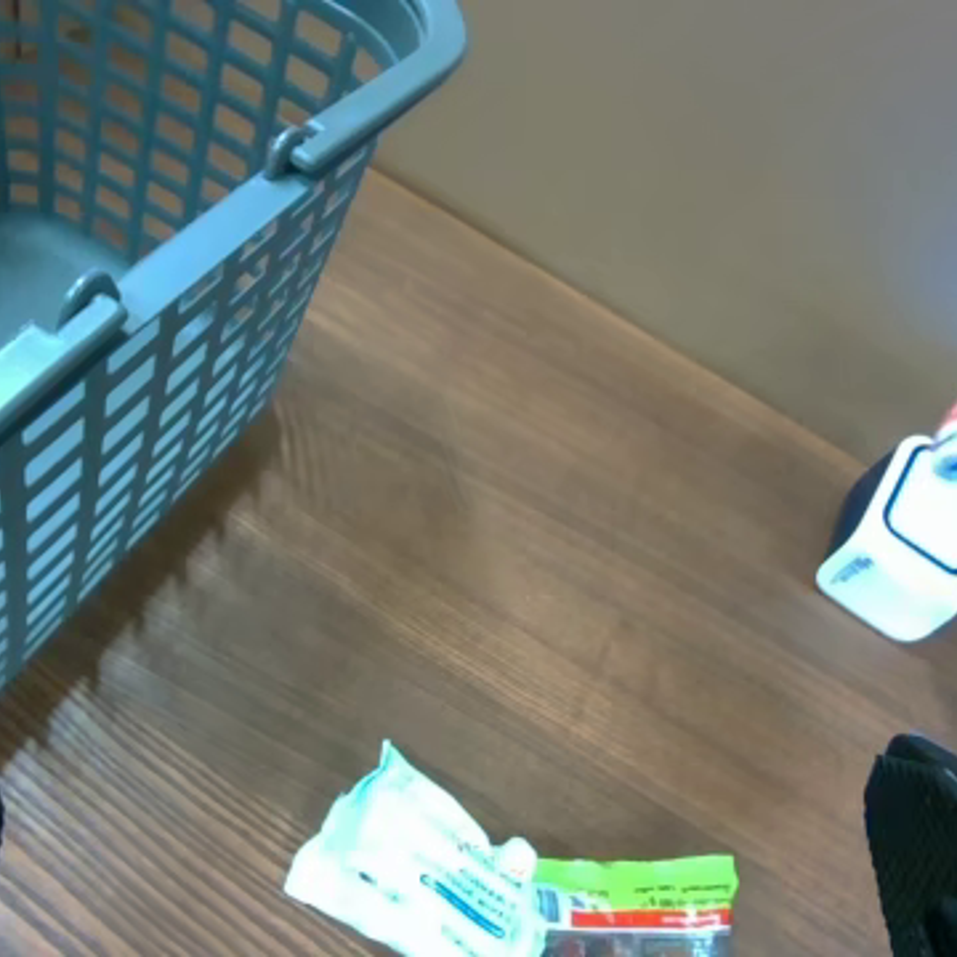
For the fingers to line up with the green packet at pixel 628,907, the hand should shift 93 millimetres right.
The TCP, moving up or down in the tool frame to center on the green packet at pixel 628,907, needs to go 306 millimetres down.
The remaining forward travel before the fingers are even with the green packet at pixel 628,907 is 218 millimetres.
